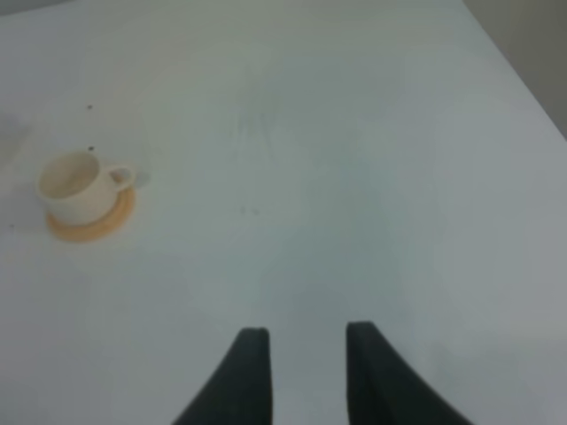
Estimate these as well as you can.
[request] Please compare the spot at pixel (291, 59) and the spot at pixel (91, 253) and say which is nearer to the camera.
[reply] the spot at pixel (91, 253)
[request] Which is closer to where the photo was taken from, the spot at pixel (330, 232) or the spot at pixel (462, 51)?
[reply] the spot at pixel (330, 232)
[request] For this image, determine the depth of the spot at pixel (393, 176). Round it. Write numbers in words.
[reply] forty-nine centimetres
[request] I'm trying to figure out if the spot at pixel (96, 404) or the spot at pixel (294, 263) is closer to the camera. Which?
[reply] the spot at pixel (96, 404)
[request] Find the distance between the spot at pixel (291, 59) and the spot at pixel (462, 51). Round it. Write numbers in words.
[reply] nineteen centimetres
